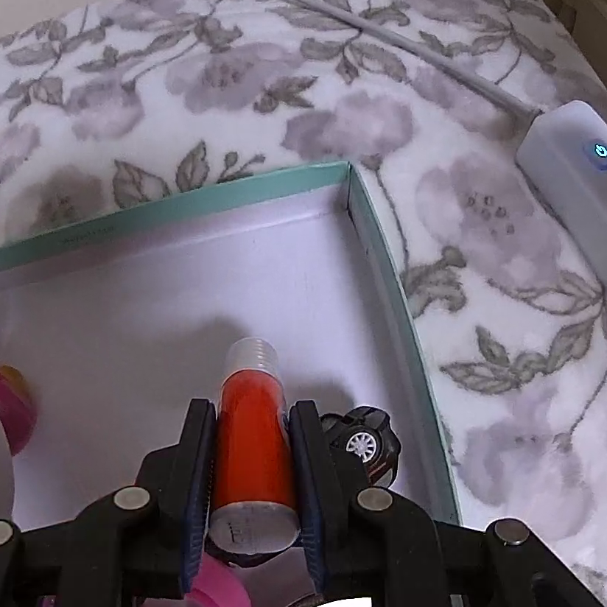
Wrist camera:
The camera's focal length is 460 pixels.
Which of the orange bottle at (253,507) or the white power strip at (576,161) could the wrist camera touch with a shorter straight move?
the orange bottle
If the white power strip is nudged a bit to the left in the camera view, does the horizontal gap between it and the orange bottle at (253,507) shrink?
yes
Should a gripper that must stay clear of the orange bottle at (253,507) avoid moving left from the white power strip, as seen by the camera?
yes
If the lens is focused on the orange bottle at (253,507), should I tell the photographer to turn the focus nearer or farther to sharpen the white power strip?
farther
